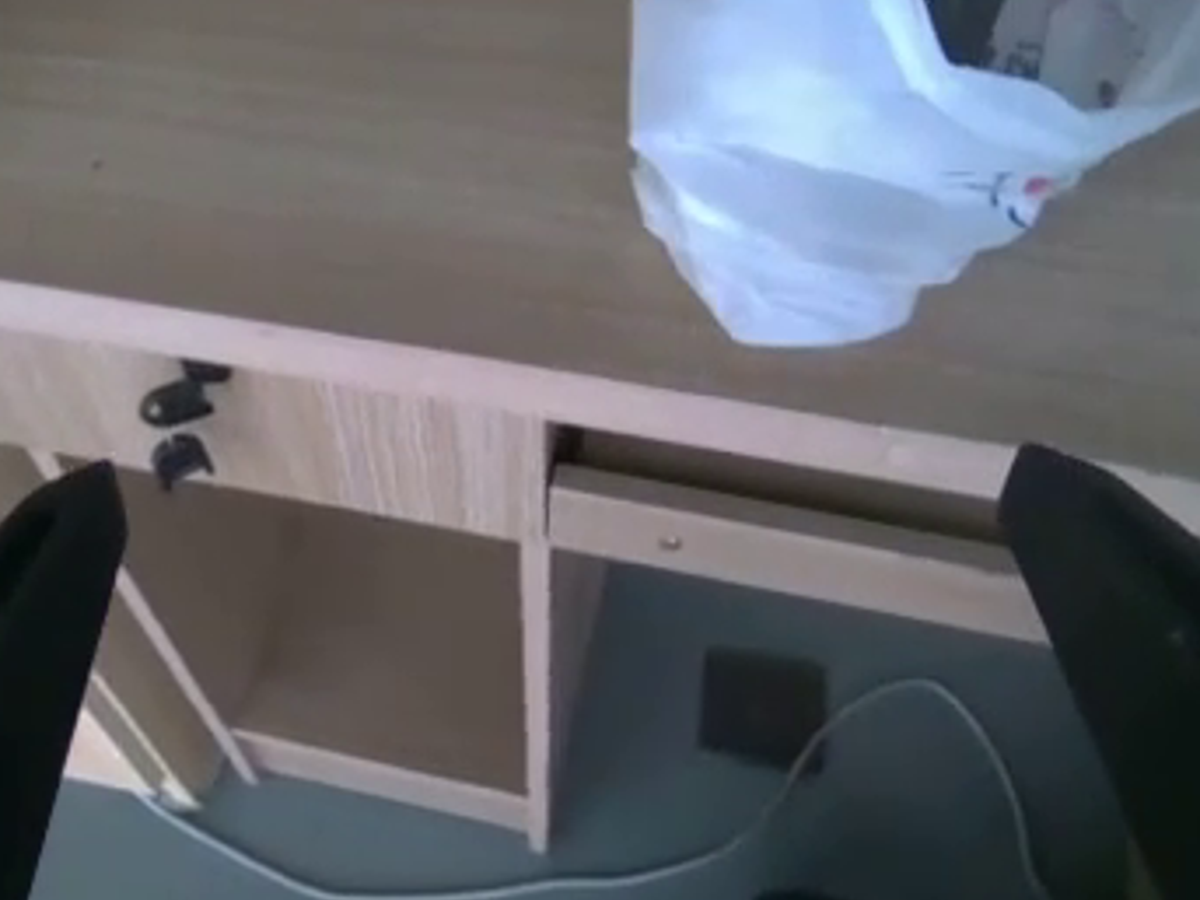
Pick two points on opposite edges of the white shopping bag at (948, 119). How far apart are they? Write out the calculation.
Physical span ~ 17.9 cm
Endpoints: (631, 119), (1184, 119)
Span in pixels = 1184 - 631 = 553 px
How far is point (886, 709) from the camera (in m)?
1.088
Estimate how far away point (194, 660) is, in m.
0.884
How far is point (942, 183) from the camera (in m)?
0.349
